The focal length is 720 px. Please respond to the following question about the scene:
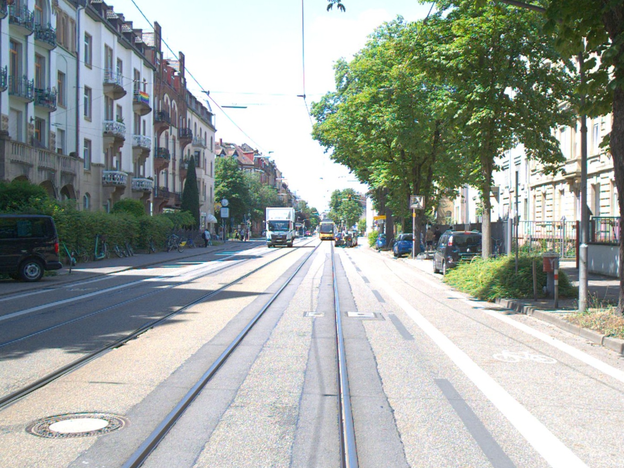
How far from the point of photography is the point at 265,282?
21.5 m

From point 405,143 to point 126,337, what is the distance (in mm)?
28617

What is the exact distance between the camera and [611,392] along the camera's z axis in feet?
23.7

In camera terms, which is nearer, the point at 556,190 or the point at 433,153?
the point at 433,153

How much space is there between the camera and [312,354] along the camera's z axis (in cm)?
914

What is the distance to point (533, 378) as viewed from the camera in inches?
308

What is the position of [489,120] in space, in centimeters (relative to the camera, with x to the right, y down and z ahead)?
(604, -369, 2420)

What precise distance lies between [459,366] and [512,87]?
14.2m

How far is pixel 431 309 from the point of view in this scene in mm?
14937

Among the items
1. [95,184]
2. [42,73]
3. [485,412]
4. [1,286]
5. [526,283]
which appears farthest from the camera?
[95,184]

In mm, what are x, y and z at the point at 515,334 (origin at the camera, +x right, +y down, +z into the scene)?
(3260, 1532, 11382)

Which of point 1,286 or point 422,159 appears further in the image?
point 422,159

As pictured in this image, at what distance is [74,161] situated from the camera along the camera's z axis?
42830 mm

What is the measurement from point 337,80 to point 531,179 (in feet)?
55.3

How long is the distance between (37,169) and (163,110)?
37620 millimetres

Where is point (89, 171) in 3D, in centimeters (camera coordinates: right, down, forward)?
(-1560, -418, 5160)

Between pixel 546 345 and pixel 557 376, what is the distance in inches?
89.4

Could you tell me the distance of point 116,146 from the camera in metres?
55.9

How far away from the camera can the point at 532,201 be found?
53.0 metres

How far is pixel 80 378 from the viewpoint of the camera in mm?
7626

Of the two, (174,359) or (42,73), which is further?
(42,73)

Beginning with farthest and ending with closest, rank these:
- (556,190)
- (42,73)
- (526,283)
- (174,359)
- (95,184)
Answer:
(95,184)
(556,190)
(42,73)
(526,283)
(174,359)

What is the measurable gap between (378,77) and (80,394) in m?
33.3
